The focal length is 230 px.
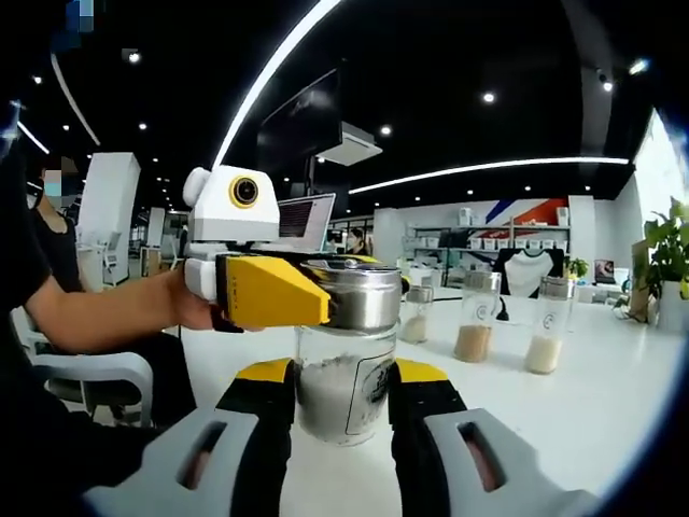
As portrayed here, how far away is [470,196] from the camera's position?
15.446ft

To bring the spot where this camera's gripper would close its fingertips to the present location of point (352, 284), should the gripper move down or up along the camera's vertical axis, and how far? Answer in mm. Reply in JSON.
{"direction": "up", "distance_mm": 46}

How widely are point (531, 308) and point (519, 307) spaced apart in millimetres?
49

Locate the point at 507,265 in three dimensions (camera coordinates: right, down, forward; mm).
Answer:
(917, 41, 1023)

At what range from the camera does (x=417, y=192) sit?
5.30 m

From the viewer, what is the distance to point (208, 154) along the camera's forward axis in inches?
148.89

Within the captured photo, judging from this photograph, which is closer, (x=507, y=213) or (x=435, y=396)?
(x=435, y=396)

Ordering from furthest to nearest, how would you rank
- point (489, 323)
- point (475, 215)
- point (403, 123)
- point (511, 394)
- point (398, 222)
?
point (398, 222) > point (475, 215) > point (403, 123) > point (489, 323) > point (511, 394)

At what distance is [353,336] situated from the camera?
8.2 cm

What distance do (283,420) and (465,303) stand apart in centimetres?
27.8

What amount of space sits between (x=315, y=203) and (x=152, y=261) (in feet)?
17.27

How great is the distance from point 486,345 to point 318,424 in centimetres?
25.8

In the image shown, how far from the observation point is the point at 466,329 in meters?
0.26

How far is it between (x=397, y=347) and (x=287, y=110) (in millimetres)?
1004

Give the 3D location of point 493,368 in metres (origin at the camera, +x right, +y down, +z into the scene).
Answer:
(0.192, 0.141, 0.217)

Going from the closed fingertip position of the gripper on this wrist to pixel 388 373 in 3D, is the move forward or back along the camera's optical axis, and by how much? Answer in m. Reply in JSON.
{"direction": "back", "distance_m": 0.036}

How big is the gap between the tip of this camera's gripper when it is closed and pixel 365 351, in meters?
0.05

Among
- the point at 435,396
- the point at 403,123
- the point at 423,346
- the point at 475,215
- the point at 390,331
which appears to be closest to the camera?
the point at 435,396

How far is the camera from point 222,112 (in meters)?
2.59

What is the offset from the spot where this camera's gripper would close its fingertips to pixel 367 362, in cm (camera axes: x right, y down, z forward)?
(-0.1, -1.4, -4.4)

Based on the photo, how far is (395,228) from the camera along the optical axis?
569.9 centimetres

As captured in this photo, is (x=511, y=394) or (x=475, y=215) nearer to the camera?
(x=511, y=394)

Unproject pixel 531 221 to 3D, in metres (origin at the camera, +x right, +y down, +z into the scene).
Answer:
(4.059, -0.793, 3.598)

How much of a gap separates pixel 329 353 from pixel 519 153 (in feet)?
14.67

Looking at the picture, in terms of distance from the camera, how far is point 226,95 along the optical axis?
7.245ft

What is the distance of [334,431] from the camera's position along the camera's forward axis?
0.08 meters

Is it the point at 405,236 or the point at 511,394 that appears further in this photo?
the point at 405,236
